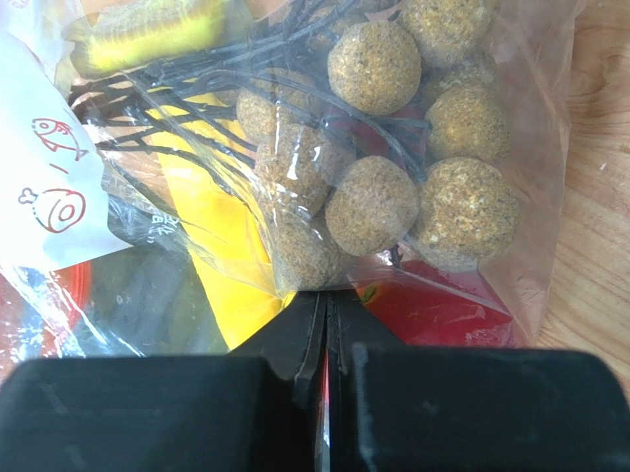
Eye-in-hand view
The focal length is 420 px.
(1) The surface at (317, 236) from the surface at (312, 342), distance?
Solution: Roughly 1.3 in.
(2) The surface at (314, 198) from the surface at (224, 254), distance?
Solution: Roughly 1.3 in.
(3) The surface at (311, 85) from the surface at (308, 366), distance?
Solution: Roughly 2.9 in.
